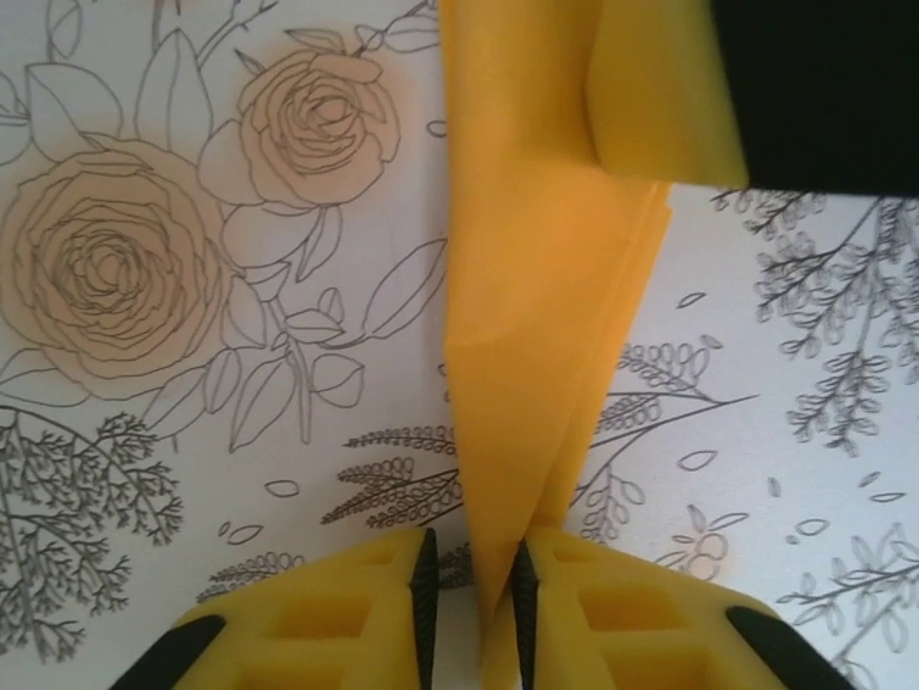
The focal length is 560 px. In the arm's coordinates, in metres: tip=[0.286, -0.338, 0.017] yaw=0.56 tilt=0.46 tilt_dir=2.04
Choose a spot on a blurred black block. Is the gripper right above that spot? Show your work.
Blurred black block: at (819, 88)
Going straight down, the gripper lands at: (475, 550)
Offset right in the image ≈ 0.029 m
Offset up in the image ≈ 0.055 m
Image right, in the arm's axes = (cos(yaw), sin(yaw)) = (cos(0.56), sin(0.56)) = (0.847, 0.531)
Image up, in the arm's axes = (-sin(yaw), cos(yaw)) = (-0.531, 0.847)
Move = offset right × image right + offset up × image up = 0.029 × (0.847, 0.531) + 0.055 × (-0.531, 0.847) = (-0.005, 0.062) m
Target = tip + move = (0.286, -0.338) + (-0.005, 0.062) = (0.281, -0.276) m
Length of the move = √((-0.005)² + 0.062²) = 0.062 m
Lined up (within 0.02 m)? 0.062 ≥ 0.02, so no
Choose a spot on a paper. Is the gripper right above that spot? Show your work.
Paper: at (530, 288)
Going straight down, the gripper lands at: (475, 550)
Offset right in the image ≈ 0.010 m
Offset up in the image ≈ 0.044 m
Image right, in the arm's axes = (cos(yaw), sin(yaw)) = (cos(0.56), sin(0.56)) = (0.847, 0.531)
Image up, in the arm's axes = (-sin(yaw), cos(yaw)) = (-0.531, 0.847)
Move = offset right × image right + offset up × image up = 0.010 × (0.847, 0.531) + 0.044 × (-0.531, 0.847) = (-0.015, 0.043) m
Target = tip + move = (0.286, -0.338) + (-0.015, 0.043) = (0.271, -0.295) m
Length of the move = √((-0.015)² + 0.043²) = 0.046 m
Lined up (within 0.02 m)? 0.046 ≥ 0.02, so no
